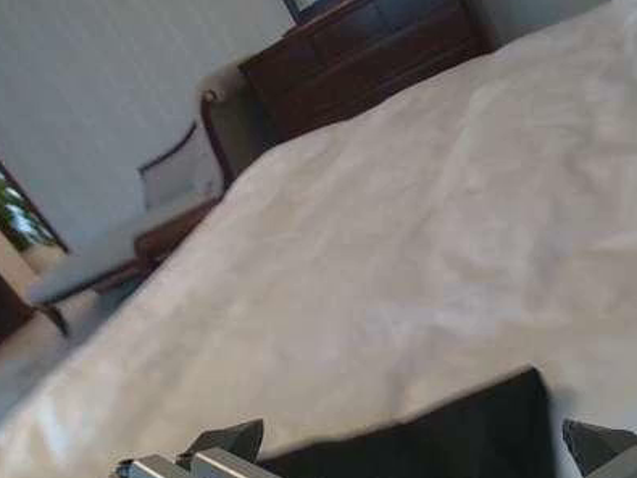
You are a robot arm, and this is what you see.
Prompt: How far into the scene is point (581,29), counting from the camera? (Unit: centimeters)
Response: ~122.4 cm

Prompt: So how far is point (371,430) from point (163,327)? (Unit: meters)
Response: ~0.481 m

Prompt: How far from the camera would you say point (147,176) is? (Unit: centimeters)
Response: ~414.2 cm

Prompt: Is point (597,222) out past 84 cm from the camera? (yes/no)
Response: No

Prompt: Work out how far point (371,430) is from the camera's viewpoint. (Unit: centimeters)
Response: ~43.3 cm

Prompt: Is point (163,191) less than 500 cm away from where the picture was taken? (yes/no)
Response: Yes

